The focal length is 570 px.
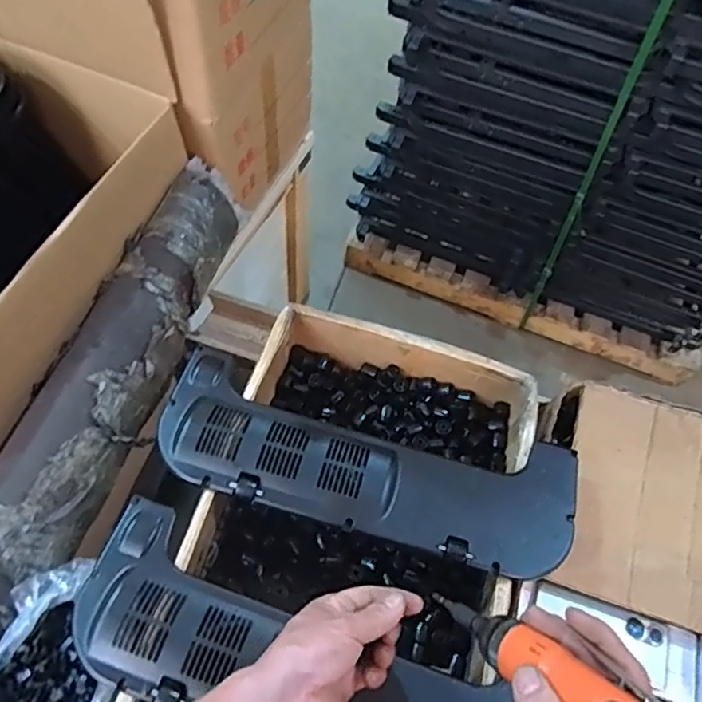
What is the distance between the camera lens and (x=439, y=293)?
176.9cm

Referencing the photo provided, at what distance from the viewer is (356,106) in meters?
2.26

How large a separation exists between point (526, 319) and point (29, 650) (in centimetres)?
152.9

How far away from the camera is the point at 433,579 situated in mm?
709

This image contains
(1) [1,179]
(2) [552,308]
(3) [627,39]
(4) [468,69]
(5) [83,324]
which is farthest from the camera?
(2) [552,308]

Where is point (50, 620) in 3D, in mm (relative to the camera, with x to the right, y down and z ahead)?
(-316, 283, 601)

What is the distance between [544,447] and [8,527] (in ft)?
1.97

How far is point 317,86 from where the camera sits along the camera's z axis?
2.45 metres

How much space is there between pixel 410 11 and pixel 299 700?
3.867 feet

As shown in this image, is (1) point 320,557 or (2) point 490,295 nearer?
(1) point 320,557

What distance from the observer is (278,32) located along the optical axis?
34.88 inches

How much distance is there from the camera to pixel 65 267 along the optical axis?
677 mm

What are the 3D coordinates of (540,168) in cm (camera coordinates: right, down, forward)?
(43.7, -42.1, 132.1)

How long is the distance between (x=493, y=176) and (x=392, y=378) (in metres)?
0.80

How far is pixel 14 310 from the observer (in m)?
0.62

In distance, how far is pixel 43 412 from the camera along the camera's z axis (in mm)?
660

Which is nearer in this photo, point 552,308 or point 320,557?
point 320,557

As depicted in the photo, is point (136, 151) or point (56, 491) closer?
point (56, 491)

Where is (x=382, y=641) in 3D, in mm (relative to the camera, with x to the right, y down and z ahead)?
(28, 261, 514)

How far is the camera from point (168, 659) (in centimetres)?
54.2

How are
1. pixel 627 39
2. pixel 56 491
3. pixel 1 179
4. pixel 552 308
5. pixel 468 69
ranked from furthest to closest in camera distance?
pixel 552 308
pixel 468 69
pixel 627 39
pixel 1 179
pixel 56 491

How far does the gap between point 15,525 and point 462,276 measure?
1.42 metres

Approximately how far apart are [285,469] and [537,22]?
36.75 inches
